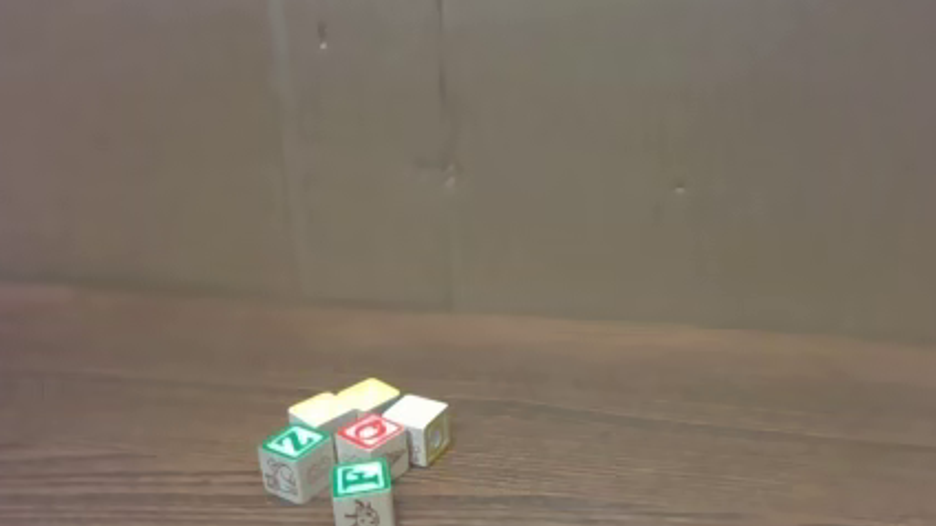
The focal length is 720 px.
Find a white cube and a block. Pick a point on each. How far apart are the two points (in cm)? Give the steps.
White cube: pixel (296, 449), depth ≈ 40.1 cm
Block: pixel (416, 412), depth ≈ 44.1 cm
Offset across the image ≈ 6.3 cm
Depth offset = 44.1 - 40.1 = 4.0 cm
Distance = sqrt(offset across the image^2 + depth offset^2) = sqrt(6.3^2 + 4.0^2) = 7.5 cm
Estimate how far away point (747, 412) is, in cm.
50.3
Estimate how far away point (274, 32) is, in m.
0.591
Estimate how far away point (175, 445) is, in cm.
46.0
